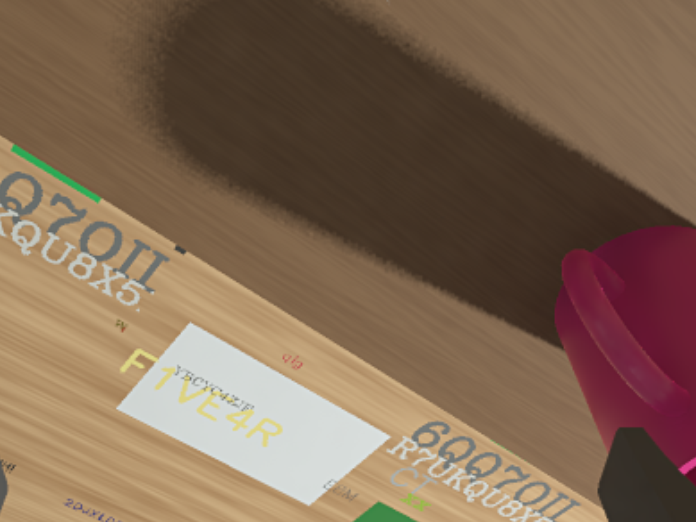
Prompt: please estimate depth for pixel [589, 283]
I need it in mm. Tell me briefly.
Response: The depth of pixel [589, 283] is 242 millimeters.

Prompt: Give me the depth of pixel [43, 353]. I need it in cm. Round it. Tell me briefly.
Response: Along the camera's viewing axis, pixel [43, 353] is 33 centimeters out.

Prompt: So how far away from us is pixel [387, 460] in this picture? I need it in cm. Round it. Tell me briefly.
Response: Pixel [387, 460] lies at roughly 37 centimeters from the camera.

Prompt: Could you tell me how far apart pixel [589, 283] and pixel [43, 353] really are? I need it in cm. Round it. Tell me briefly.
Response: The real-world distance between pixel [589, 283] and pixel [43, 353] is approximately 23 centimeters.

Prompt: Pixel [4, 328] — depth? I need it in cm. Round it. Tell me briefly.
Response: The camera sees pixel [4, 328] at a depth of 32 centimeters.

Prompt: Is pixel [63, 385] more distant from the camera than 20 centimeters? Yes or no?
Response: Yes

